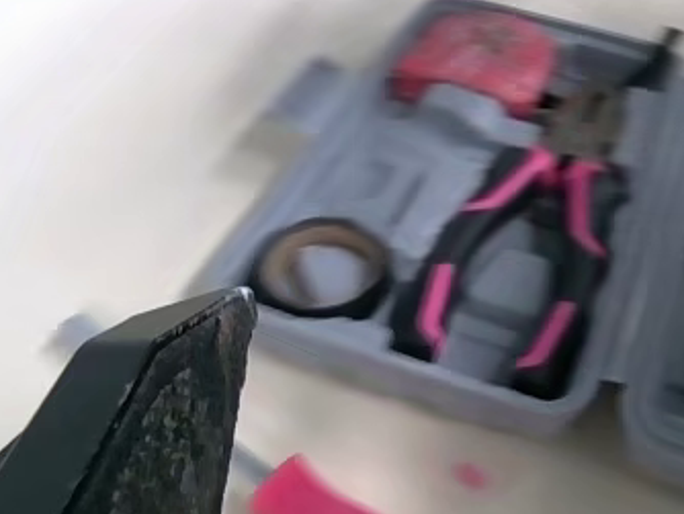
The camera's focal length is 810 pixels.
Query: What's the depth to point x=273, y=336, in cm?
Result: About 24.5 cm.
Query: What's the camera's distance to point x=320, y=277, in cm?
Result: About 25.6 cm.
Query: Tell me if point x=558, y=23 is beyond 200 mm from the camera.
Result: Yes.
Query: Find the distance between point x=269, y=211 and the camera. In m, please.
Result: About 0.274 m.
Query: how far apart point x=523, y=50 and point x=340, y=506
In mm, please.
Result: About 203 mm.
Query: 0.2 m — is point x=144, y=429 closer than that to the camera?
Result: Yes.
